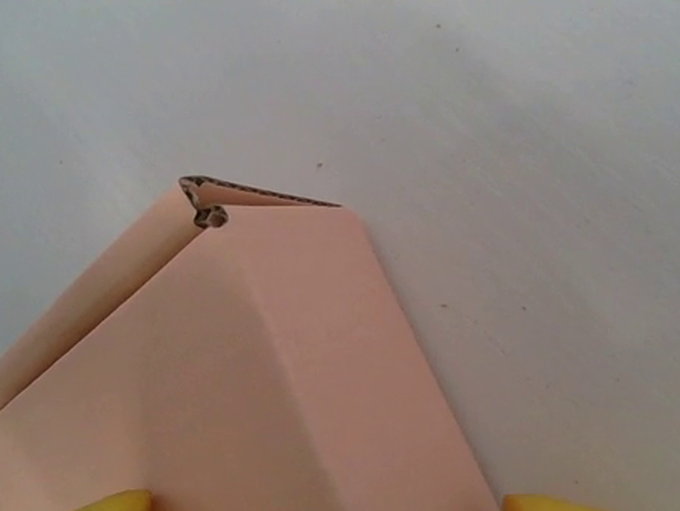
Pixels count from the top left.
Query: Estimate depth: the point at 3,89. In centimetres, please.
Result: 17.8 cm
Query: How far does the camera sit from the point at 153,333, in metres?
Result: 0.085 m
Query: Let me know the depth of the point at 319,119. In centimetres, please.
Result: 11.6 cm
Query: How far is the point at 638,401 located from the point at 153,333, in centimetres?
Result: 7.2 cm
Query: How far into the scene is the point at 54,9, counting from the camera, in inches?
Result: 6.4 in
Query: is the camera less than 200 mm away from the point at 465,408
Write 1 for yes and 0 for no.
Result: 1
